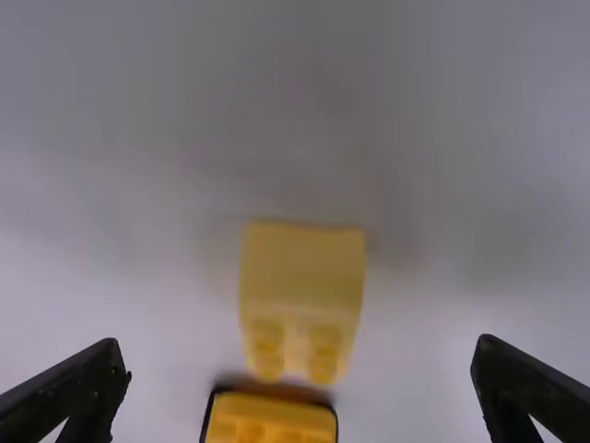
Would the gripper still be short of the yellow block located at (303, 268) after advancing 2 cm in the direction it points?
(1) No (2) Yes
1
What lateral and vertical jog brings the TCP onto the line toward the yellow block located at (303, 268)?
(1) 0.1 cm to the right, 2.3 cm up (2) 0.1 cm to the right, 2.3 cm down
1
